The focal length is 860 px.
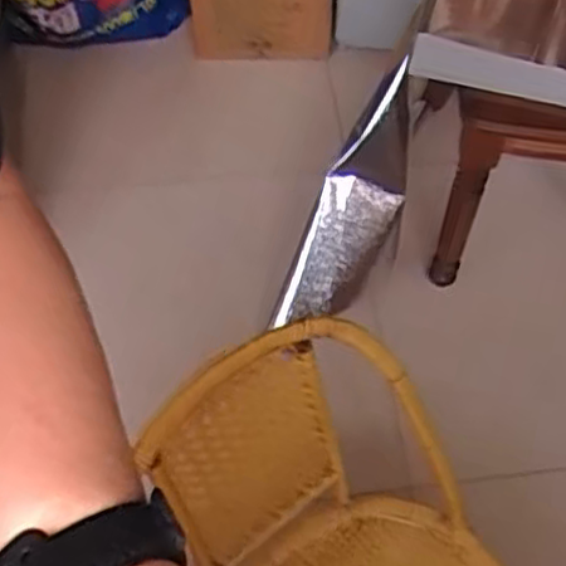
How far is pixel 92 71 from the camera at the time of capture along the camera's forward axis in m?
1.652

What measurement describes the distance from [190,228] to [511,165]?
589 millimetres

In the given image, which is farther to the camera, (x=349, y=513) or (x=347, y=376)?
(x=347, y=376)

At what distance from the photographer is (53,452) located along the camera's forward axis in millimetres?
293

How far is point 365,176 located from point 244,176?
1.308ft

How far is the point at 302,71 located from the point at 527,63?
0.615m

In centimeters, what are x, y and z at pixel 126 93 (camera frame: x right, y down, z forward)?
(-30.3, -36.7, 166.1)

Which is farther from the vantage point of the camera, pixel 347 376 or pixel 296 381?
pixel 347 376

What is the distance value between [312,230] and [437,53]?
33.3 centimetres

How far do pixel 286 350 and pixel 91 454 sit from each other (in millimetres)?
529

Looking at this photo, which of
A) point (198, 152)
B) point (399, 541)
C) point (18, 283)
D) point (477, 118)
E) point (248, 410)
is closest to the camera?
point (18, 283)

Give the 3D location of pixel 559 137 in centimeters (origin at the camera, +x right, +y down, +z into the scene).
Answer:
(36.1, -18.9, 109.7)

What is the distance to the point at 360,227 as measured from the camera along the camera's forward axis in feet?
4.267

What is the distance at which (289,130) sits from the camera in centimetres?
165.7

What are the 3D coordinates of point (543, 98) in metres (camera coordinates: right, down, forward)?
(0.344, -0.242, 1.101)

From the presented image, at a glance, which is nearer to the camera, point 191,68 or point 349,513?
point 349,513

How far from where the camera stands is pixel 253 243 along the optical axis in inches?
62.57

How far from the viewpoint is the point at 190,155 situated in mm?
1640

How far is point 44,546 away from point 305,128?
142.5 cm

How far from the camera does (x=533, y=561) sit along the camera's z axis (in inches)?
47.79

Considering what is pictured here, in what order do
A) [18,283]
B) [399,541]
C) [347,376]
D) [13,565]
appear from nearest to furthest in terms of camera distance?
1. [13,565]
2. [18,283]
3. [399,541]
4. [347,376]

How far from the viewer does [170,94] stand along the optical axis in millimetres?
1681

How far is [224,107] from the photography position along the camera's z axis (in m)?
1.667
